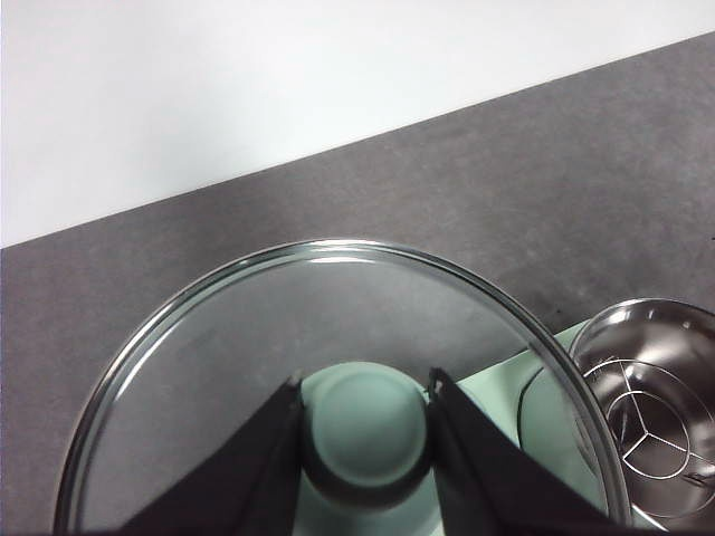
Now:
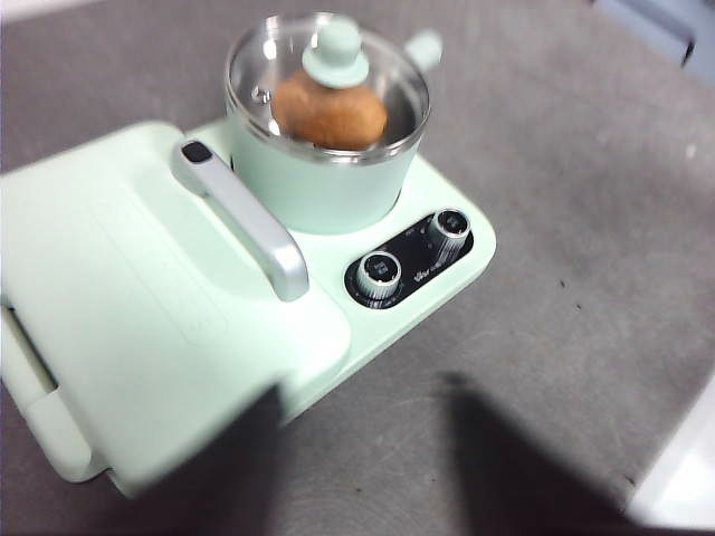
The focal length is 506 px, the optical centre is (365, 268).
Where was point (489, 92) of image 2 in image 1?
out of view
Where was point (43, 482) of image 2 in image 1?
out of view
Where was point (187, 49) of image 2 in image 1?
[448, 213]
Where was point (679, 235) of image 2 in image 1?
out of view
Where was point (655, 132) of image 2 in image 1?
out of view
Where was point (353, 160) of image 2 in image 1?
out of view
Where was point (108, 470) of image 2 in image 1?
out of view
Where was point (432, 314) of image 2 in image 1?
out of view
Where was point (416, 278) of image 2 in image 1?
out of view
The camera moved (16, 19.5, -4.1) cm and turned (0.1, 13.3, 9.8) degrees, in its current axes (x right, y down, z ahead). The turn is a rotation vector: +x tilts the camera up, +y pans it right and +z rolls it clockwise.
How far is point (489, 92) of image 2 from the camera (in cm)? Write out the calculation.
Same point in image 1: out of view, so can't triangulate
Estimated depth ~ 66.6 cm
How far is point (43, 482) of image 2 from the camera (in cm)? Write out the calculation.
Same point in image 1: out of view, so can't triangulate
Estimated depth ~ 34.0 cm
